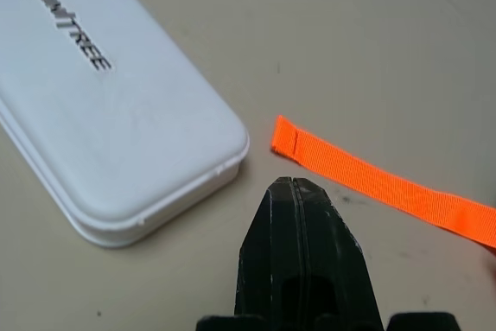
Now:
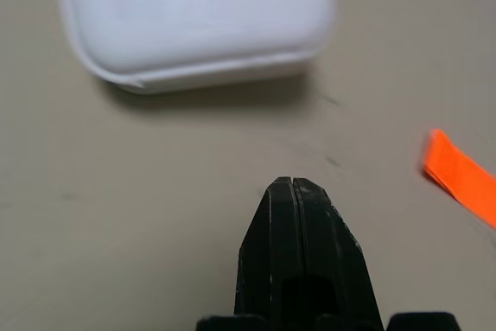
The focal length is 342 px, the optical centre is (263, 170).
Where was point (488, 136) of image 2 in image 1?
[322, 115]
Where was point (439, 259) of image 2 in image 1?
hidden
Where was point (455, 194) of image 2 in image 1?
[298, 160]
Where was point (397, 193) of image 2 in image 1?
[249, 167]
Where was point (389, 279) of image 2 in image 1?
hidden
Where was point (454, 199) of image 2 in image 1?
[299, 164]
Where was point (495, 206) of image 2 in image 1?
[333, 165]
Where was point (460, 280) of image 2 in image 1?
hidden
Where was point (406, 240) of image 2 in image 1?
hidden
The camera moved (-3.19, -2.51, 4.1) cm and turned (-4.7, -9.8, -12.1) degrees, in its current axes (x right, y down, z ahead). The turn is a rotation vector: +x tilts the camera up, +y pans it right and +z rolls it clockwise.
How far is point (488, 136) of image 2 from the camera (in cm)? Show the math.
Same point in image 1: (322, 115)
Lens distortion: small
With the camera's turn undone = (322, 115) rotated by (4.7, 9.8, 12.1) degrees = (400, 103)
Disparity in x = 400 - 488 = -88 px
Pixels from centre = 400 - 263 = 137 px
Depth = (focal length · move right - pixels from centre · move ahead) / disparity = (342 · (-3.19) - 137 · 4.1) / (-88) = (-1090.98 - 561.7) / (-88) = -1652.68 / (-88) = 18.8 cm
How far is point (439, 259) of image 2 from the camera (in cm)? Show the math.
Same point in image 1: hidden, so can't triangulate
Depth ≈ 14.2 cm
